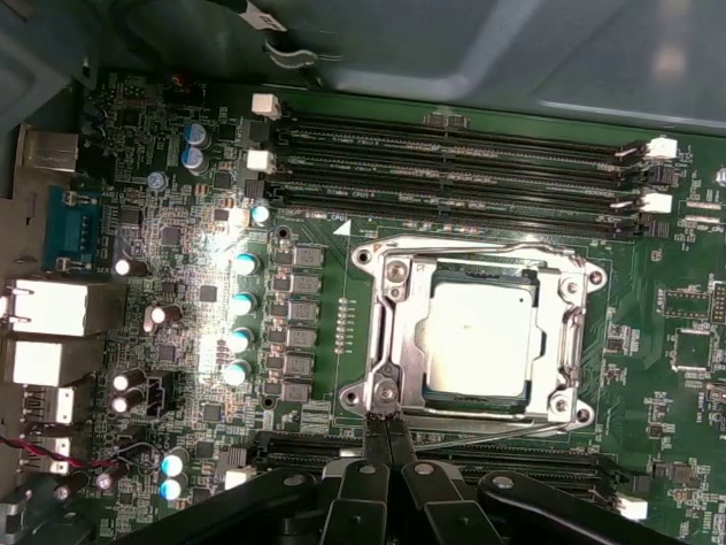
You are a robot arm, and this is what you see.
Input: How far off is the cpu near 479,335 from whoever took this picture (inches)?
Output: 7.0 inches
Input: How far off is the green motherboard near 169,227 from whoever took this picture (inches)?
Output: 7.0 inches
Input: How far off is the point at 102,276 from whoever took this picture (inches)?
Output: 6.9 inches
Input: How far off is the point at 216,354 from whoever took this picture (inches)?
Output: 7.1 inches
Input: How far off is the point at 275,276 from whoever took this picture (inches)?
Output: 7.1 inches
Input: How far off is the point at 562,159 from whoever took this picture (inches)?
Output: 7.3 inches
